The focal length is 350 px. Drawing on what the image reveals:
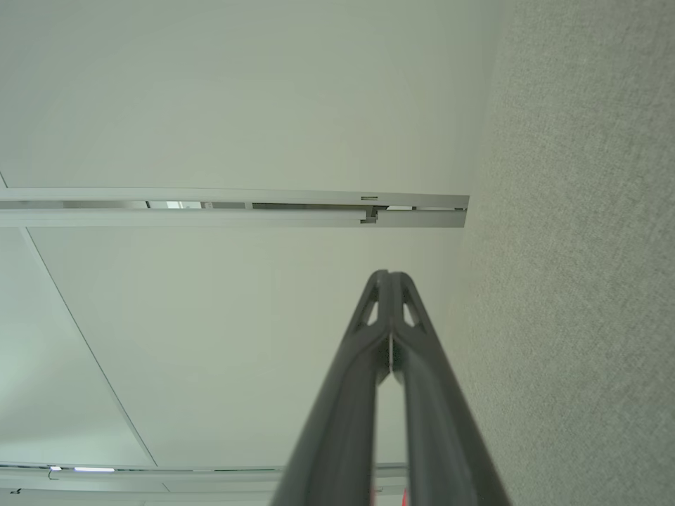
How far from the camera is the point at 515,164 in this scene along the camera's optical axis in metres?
0.275

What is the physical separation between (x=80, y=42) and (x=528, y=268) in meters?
0.642

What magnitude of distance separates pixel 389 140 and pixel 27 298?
796 mm

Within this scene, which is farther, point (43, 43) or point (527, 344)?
point (43, 43)

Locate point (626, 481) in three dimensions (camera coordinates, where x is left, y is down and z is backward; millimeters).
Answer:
(-143, 114, -153)

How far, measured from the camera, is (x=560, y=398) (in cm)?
20.7

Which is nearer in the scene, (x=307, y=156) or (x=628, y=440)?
(x=628, y=440)

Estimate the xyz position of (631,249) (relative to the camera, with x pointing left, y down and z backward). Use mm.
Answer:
(-141, -2, -149)

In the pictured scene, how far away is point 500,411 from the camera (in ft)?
0.981

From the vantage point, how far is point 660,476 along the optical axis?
13.4 cm

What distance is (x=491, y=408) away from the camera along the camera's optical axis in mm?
319

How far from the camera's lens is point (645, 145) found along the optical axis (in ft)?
0.461

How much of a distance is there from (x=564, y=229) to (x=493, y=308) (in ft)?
0.446

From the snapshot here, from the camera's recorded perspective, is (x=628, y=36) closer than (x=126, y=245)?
Yes

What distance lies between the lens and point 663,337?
13.3 centimetres

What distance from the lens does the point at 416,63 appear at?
507 millimetres

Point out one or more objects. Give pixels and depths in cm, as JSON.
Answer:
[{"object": "wall", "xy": [209, 92], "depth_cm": 54.0}]

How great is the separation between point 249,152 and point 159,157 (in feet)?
0.468
